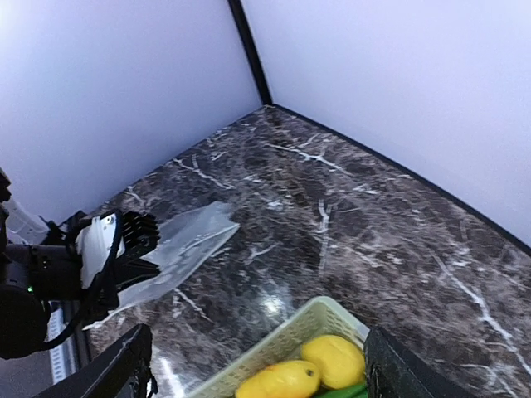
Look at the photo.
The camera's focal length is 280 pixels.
Operator: how far to strafe and how far to raise or lower to aim at the yellow lemon at (292, 379)
[A] left by 3.5cm, up by 19.1cm [B] left by 3.5cm, down by 19.1cm [C] right by 3.5cm, up by 19.1cm [D] right by 3.5cm, down by 19.1cm
Robot: D
Operator: Distance, please: fingertips to the basket at (321, 317).
[A] 27.4cm [B] 12.9cm
Robot: A
Operator: Distance of the yellow lemon at (292, 379) from the lens?
[A] 25.4cm [B] 35.9cm
Robot: A
